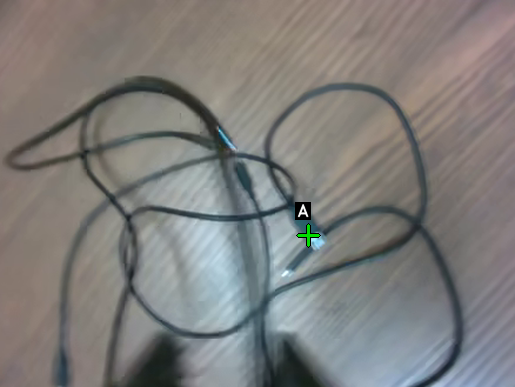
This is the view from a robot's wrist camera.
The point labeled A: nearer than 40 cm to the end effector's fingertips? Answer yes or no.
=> yes
